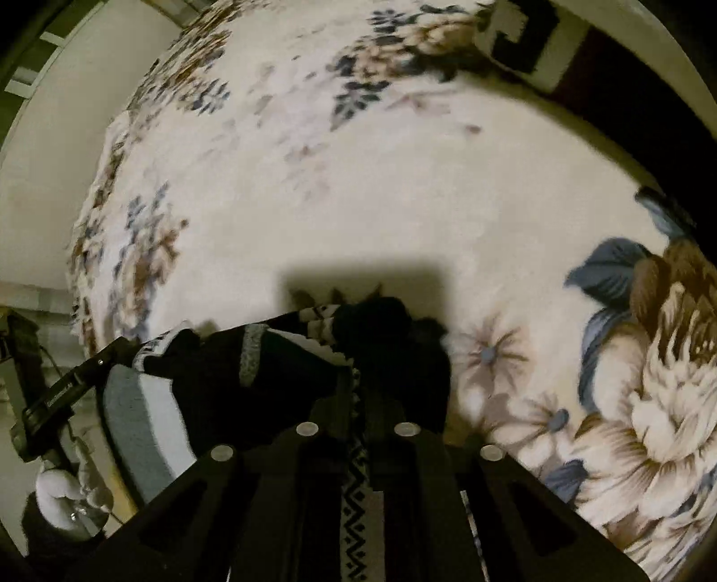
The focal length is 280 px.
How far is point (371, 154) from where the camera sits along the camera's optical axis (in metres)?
0.144

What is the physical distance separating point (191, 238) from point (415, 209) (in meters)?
0.179

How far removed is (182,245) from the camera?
0.658 feet

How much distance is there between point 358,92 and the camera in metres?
0.152

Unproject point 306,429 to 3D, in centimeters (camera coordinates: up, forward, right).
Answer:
(-3.8, 7.7, -1.5)

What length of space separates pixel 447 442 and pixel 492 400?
29 mm

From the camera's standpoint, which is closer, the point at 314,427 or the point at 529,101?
the point at 314,427

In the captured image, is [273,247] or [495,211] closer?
[495,211]

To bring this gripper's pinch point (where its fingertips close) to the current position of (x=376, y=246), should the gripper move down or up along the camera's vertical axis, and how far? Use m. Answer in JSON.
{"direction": "up", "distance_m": 0.065}

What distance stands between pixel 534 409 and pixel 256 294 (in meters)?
0.166

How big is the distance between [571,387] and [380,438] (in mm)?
94

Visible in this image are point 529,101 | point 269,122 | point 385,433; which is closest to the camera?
point 385,433

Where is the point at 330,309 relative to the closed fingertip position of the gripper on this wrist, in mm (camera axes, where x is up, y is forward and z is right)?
(34, 6, -14)

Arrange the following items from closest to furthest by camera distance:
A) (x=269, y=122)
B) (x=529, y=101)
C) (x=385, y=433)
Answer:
(x=385, y=433)
(x=529, y=101)
(x=269, y=122)

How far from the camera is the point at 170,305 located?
20.0cm

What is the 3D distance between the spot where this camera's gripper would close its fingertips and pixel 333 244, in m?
0.072

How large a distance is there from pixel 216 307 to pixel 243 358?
72 mm

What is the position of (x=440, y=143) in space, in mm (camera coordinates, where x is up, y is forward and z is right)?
(88, 129, 46)

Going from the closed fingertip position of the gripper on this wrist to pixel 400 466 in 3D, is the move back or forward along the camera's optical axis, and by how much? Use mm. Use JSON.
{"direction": "back", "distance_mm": 60}

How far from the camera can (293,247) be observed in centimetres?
15.7

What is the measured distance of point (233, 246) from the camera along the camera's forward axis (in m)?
0.176

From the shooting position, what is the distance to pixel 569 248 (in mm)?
100

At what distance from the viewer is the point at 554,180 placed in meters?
0.104

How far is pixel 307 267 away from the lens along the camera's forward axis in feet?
0.498

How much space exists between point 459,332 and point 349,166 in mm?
110

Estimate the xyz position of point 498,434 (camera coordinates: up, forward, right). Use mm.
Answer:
(-62, 107, 67)

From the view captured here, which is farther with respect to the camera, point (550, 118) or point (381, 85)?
point (381, 85)
